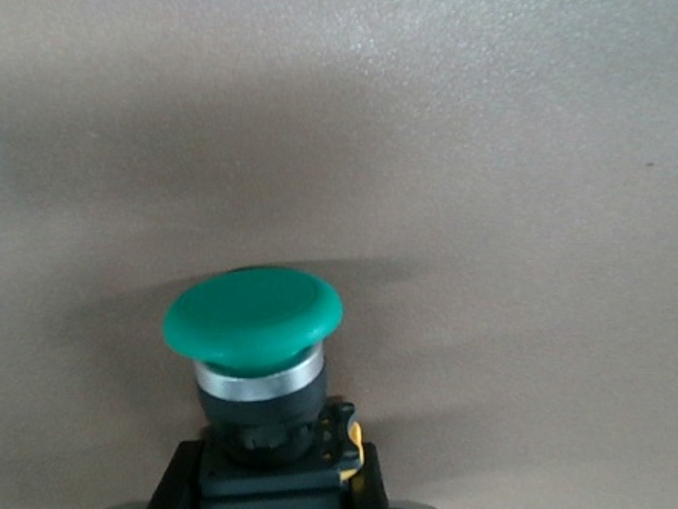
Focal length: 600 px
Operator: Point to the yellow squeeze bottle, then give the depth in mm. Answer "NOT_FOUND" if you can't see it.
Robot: NOT_FOUND
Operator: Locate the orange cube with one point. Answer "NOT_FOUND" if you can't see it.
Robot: NOT_FOUND
Operator: I want to know how far the spot at (x=508, y=326) is from the camera. Answer in mm. Just the number.
Robot: 153
